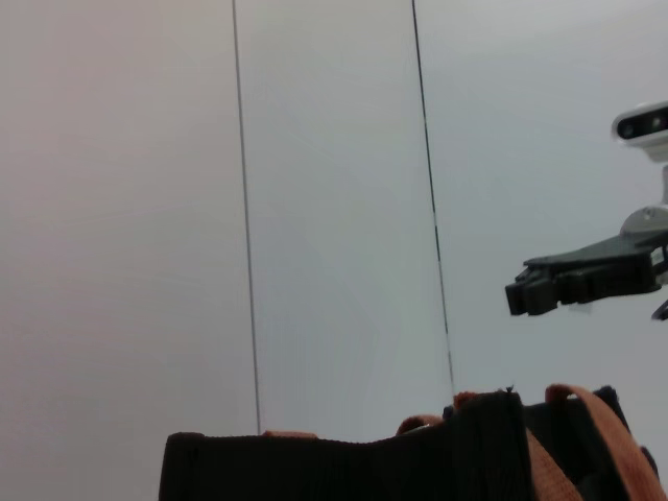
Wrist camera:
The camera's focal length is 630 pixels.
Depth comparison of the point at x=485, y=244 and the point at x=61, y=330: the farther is the point at x=485, y=244.
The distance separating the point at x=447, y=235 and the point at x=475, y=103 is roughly 0.207 metres.
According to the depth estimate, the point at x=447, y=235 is 1.001 metres from the camera.
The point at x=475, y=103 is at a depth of 0.987 metres.
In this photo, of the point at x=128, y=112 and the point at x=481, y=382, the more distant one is the point at x=481, y=382.
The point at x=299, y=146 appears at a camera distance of 0.792 metres.
